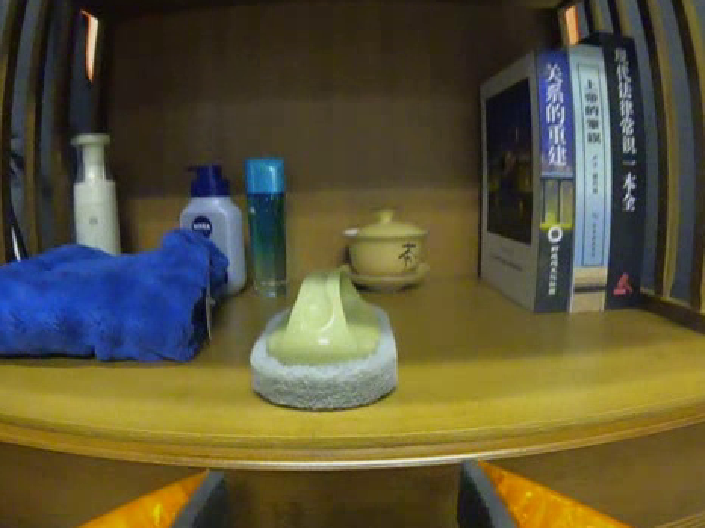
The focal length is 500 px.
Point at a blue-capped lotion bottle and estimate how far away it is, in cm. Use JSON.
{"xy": [215, 217], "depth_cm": 45.1}
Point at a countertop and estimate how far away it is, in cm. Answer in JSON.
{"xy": [559, 382], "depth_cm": 24.3}
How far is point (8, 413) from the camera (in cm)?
19.9
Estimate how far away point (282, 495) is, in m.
0.188
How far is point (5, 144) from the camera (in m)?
0.317
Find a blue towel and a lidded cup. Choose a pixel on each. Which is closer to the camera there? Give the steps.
Blue towel: at (91, 303), depth ~ 25.8 cm
Lidded cup: at (388, 250), depth ~ 45.9 cm
Comparison: 25.8 < 45.9
Answer: blue towel
